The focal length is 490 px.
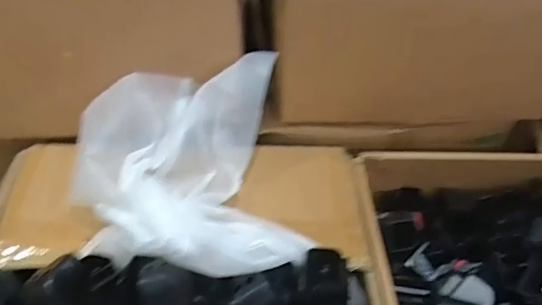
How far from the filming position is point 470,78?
859 mm

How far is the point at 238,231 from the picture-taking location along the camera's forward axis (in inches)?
25.30

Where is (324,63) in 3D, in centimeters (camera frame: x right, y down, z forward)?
(9.6, -15.9, 87.7)

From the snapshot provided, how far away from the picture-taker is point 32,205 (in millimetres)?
759

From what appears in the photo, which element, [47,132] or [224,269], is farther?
[47,132]

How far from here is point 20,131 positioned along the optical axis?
971 millimetres

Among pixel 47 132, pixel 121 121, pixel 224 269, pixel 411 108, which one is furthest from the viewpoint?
pixel 47 132

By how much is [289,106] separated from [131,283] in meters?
0.435

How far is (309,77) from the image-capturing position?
888 mm

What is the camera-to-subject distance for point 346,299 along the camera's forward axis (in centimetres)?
69.3

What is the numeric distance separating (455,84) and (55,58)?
0.717 meters

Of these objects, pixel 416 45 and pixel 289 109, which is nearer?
pixel 416 45

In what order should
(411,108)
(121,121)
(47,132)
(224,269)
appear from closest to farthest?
(224,269), (121,121), (411,108), (47,132)

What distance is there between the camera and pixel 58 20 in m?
0.835

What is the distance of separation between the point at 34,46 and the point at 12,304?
45.1cm

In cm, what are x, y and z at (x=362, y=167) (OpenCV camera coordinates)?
(16.4, 2.6, 88.5)

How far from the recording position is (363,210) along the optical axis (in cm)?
82.0

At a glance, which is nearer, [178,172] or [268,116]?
[178,172]

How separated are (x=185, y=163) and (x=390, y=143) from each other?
38.8 centimetres

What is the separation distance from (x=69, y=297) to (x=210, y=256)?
0.192m

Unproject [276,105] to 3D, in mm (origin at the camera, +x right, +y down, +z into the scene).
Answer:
(11, -87, 912)

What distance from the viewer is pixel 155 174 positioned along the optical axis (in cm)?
79.8

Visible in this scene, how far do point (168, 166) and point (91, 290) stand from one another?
0.245 meters
